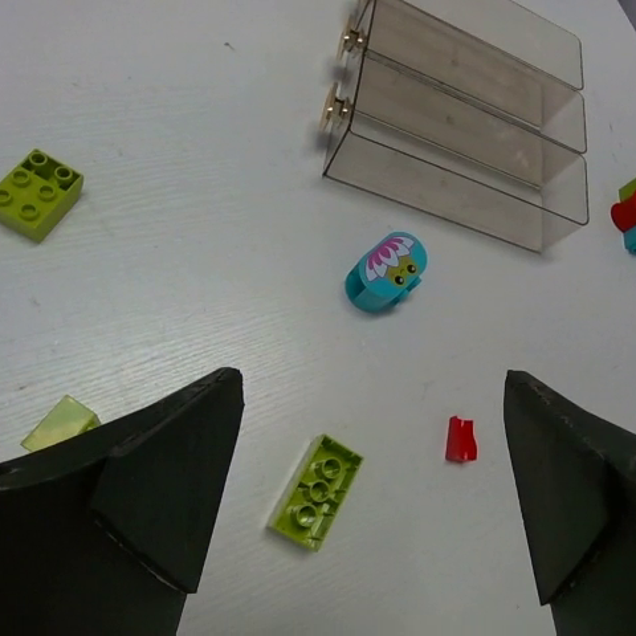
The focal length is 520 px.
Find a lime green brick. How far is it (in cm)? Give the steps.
Pixel: (41, 188)
Edge pixels: (7, 225), (62, 164)
Span in the image = √((62 - 7)² + (225 - 164)²) = 82 px
Real span ≈ 4.9 cm
Depth = focal length · real span / span in the image = 520 · 4.9 / 82 = 31.1 cm
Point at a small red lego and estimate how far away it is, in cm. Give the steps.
Pixel: (461, 449)
Edge pixels: (461, 419), (461, 461)
Span in the image = 461 - 419 = 42 px
Real span ≈ 3.1 cm
Depth = focal length · real span / span in the image = 520 · 3.1 / 42 = 38.4 cm
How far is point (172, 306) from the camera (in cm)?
34.2
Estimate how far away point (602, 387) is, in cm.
47.4
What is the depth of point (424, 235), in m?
0.448
